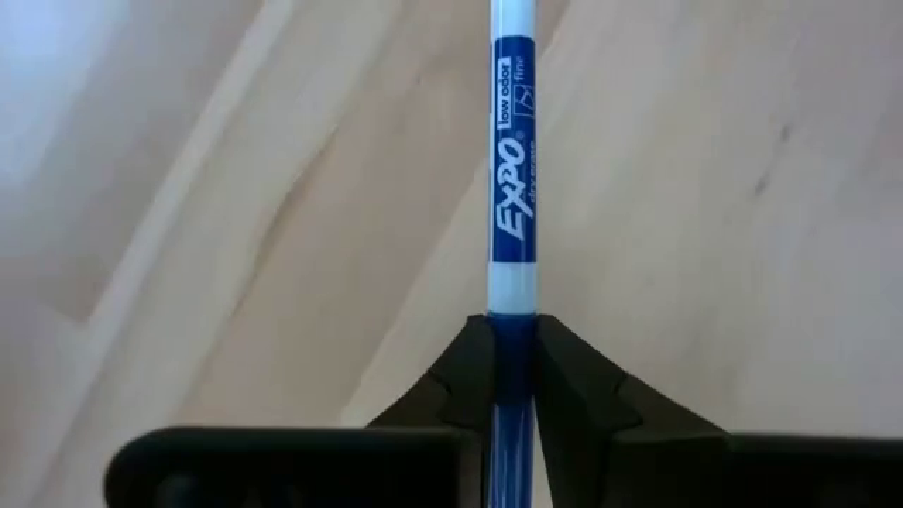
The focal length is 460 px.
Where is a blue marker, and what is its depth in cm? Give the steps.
Location: (512, 113)
Edge pixels: (490, 254), (535, 254)
Apparent size = 535 − 490 = 45 px
Physical size ≈ 1.0 cm
Distance = focal length × physical size / apparent size = 460 × 1.0 / 45 = 10.2 cm
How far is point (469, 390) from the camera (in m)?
0.069
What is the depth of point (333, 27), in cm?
14.8
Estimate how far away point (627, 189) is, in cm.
13.5
